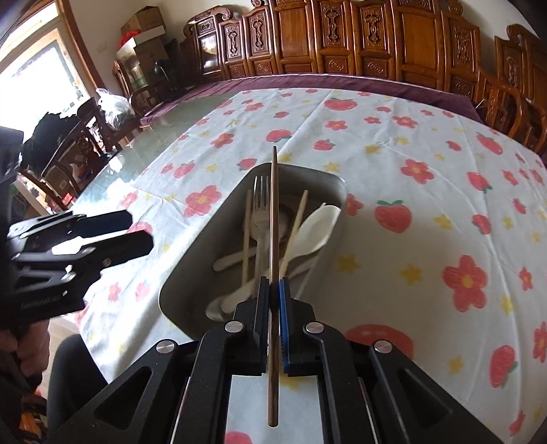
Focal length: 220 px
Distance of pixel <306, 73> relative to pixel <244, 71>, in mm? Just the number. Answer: 484
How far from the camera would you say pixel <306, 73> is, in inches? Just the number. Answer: 41.0
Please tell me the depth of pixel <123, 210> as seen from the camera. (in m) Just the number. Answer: 0.163
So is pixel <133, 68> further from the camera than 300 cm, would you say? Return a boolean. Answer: False
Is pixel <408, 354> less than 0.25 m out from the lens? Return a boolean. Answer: True
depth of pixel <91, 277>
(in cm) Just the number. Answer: 9.4
